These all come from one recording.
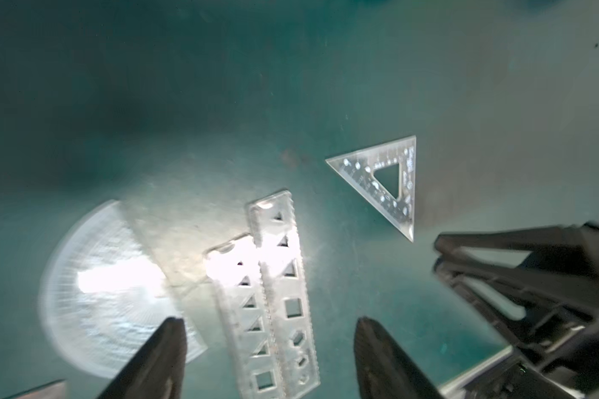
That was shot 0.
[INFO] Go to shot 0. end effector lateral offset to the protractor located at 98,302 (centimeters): 8.9 to the left
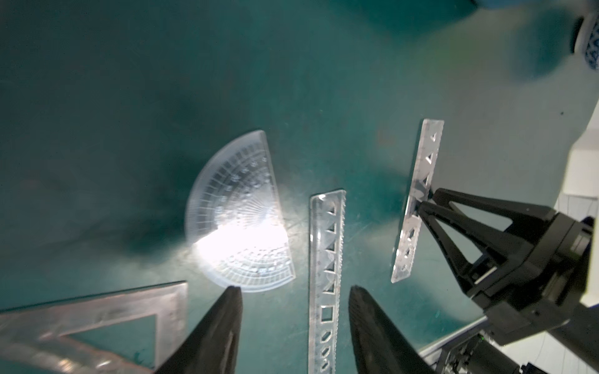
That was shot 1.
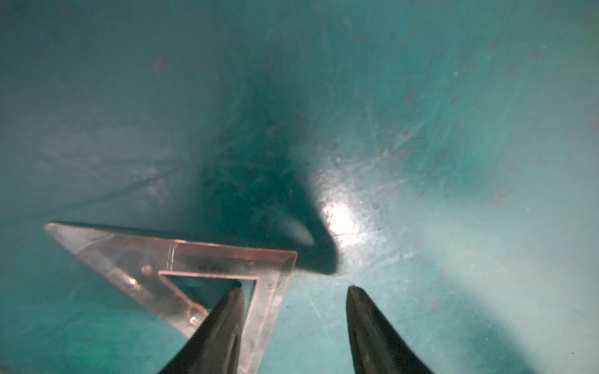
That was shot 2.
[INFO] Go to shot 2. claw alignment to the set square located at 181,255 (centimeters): 4.5 to the left / 2.8 up
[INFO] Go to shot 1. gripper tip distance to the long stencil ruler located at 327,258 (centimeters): 7.8
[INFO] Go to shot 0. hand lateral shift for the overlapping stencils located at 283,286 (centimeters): 0.8 to the right
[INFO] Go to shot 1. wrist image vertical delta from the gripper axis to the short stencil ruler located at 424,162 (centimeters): 1.3 up
